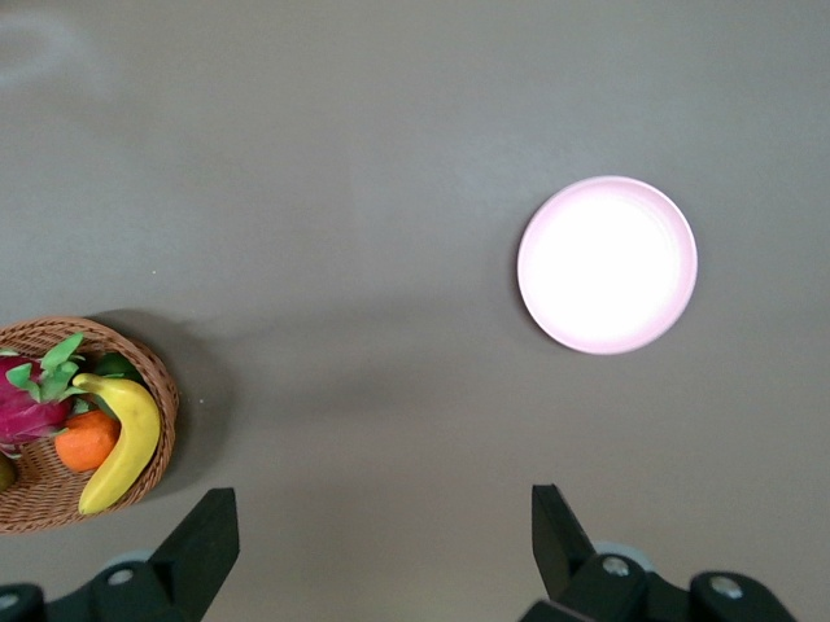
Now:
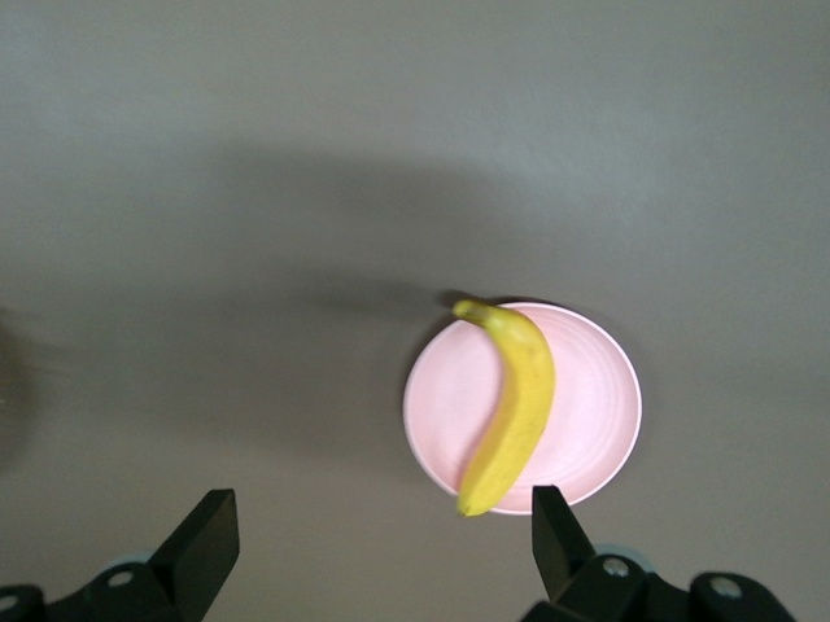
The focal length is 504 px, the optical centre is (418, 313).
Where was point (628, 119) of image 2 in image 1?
[609, 40]
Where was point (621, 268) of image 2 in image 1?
[640, 142]
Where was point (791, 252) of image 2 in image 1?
[753, 91]
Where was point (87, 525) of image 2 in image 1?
[287, 490]
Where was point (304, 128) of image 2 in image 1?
[390, 117]
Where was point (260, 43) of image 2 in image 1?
[347, 70]
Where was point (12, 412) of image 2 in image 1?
[211, 408]
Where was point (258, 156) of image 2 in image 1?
[363, 146]
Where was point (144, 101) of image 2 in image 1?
[274, 134]
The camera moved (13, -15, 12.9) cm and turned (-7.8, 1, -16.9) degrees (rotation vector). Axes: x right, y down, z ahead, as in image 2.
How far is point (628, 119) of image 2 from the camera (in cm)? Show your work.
Match in image 1: (609, 40)
Lens distortion: small
Corrected for the turn = (609, 40) rotated by (7.8, -1, 16.9) degrees = (700, 21)
Parallax in y = 21 - 119 = -98 px
Pixels from centre = 21 - 313 = -292 px
Depth = (focal length * move down - pixels from centre * move ahead) / parallax = (504 * (-15) - (-292) * 12.9) / (-98) = (-7560 - (-3766.8)) / (-98) = -3793.2 / (-98) = 38.7 cm
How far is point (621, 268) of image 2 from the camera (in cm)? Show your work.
Match in image 1: (640, 142)
Lens distortion: small
Corrected for the turn = (640, 142) rotated by (7.8, -1, 16.9) degrees = (692, 140)
Parallax in y = 140 - 268 = -128 px
Pixels from centre = 140 - 313 = -173 px
Depth = (focal length * move down - pixels from centre * move ahead) / parallax = (504 * (-15) - (-173) * 12.9) / (-128) = (-7560 - (-2231.7)) / (-128) = -5328.3 / (-128) = 41.6 cm
